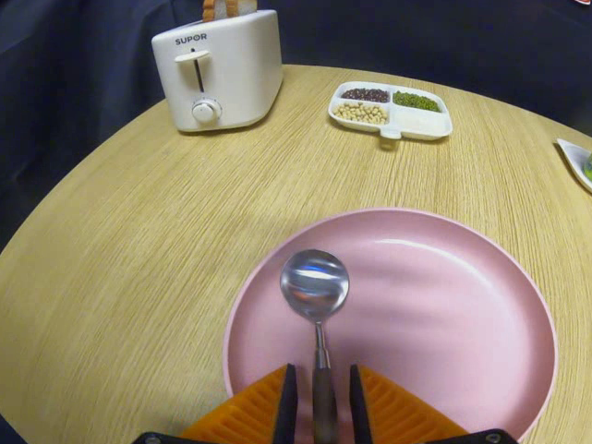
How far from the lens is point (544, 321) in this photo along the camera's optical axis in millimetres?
134

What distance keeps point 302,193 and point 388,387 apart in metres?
0.197

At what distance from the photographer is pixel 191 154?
0.322 metres

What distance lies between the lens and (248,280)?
0.170 metres

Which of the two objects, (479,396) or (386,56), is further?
(386,56)

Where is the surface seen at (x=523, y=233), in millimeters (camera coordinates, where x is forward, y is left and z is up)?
(221, -207, -6)

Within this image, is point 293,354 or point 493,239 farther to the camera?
point 493,239

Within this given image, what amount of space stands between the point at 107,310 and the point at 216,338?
0.096 m

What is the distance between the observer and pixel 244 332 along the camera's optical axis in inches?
6.21

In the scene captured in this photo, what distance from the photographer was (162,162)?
1.042ft

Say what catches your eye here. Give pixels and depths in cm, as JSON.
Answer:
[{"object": "pink plate", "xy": [453, 319], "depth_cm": 16.7}, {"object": "spoon", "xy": [316, 309], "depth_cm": 17.6}]

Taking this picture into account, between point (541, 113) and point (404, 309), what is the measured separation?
642mm

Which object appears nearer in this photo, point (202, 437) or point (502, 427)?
point (202, 437)

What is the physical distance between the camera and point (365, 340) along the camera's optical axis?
165mm

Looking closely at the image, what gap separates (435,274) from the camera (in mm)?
191

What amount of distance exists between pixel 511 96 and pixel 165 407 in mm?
773

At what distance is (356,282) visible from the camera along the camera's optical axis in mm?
194

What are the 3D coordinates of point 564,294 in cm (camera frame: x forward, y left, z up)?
(17.1, -22.3, -6.3)
